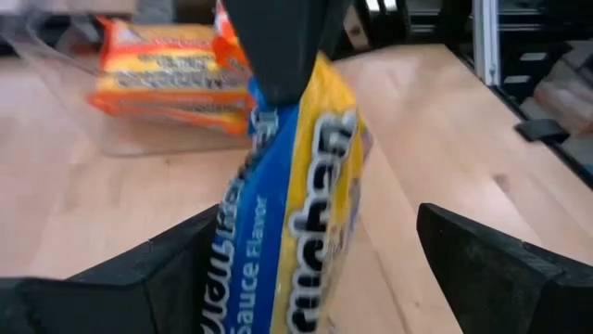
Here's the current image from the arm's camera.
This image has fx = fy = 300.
Query: If I drag the orange Maruchan noodle packet seen at (163, 82) straight toward the blue-and-yellow packet seen at (289, 205), which way does it move in the image, left or right?
Result: Right
Query: To centre the orange Maruchan noodle packet seen at (163, 82), which direction would be counterproductive to pan, right or left?
Result: Right
Query: Trimming the picture strip by strip from its bottom, does the orange Maruchan noodle packet seen at (163, 82) survive longer than the blue-and-yellow packet seen at (289, 205)?
Result: Yes
Query: After applying np.flipud to the image, which would appear higher, the orange Maruchan noodle packet seen at (163, 82) or the blue-and-yellow packet seen at (289, 205)?
Result: The blue-and-yellow packet
Query: If the gripper traveled in a straight line from the camera to each object, which trip would be shorter, the orange Maruchan noodle packet seen at (163, 82) or the blue-and-yellow packet seen at (289, 205)?
Result: The blue-and-yellow packet
